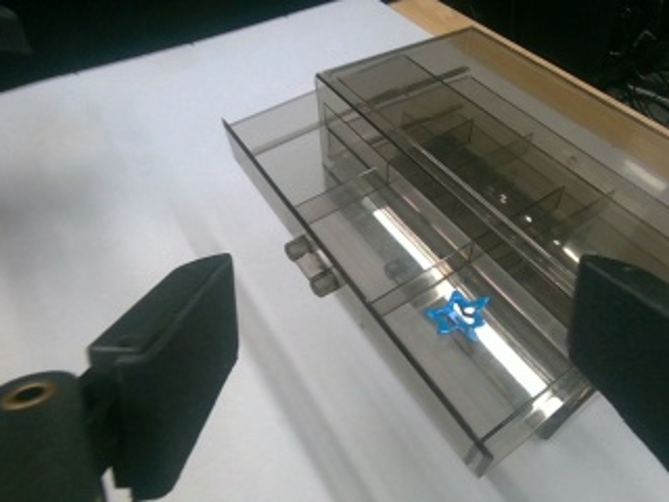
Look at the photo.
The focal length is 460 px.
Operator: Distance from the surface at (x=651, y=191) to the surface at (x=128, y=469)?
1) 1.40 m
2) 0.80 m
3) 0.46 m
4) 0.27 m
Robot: 4
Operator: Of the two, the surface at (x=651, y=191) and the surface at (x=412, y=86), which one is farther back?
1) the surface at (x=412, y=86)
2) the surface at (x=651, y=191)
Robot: 1
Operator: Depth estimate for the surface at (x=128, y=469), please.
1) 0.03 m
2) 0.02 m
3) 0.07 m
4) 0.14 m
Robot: 3
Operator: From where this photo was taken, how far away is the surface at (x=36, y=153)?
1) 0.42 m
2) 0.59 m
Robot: 1
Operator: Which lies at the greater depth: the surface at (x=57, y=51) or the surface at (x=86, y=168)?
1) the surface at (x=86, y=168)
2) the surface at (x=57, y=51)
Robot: 2
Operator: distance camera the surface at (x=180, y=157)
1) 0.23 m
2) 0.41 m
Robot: 2
